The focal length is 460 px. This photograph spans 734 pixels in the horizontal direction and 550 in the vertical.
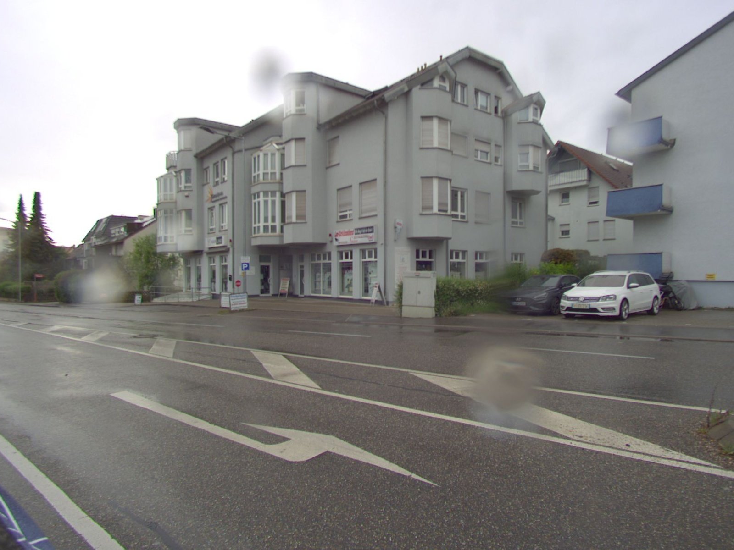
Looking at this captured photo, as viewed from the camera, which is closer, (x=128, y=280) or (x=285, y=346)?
(x=285, y=346)

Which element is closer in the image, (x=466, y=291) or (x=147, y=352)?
(x=147, y=352)

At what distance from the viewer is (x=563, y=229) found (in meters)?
39.2

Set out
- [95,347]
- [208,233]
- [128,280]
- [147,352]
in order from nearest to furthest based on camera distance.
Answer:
[147,352] → [95,347] → [208,233] → [128,280]

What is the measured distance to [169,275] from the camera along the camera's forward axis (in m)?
40.4

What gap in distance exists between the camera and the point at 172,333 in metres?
13.9

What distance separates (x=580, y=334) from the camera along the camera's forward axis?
11.4 meters

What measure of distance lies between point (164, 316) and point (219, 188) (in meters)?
9.91

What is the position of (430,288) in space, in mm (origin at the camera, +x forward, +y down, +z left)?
(15411, 427, -2109)

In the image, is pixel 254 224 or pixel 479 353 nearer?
pixel 479 353

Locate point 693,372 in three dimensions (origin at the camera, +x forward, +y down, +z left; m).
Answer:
(18.16, 3.73, -12.89)

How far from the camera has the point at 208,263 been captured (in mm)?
31338

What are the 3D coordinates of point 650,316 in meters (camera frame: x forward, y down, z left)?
(15.28, 1.36, -9.41)

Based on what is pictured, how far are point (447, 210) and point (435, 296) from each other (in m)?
7.64

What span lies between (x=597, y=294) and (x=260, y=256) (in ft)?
66.1

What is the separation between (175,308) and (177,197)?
10.2 metres

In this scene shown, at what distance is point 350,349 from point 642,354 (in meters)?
5.44

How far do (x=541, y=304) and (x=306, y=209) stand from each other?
1386 centimetres

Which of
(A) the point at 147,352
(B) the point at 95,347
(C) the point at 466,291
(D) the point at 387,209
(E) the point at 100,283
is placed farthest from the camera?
(E) the point at 100,283

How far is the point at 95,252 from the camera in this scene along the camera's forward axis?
72.5 meters

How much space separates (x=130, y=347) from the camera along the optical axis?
10.7 m

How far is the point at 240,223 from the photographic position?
27.6 metres

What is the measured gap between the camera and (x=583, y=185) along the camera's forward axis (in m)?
37.2
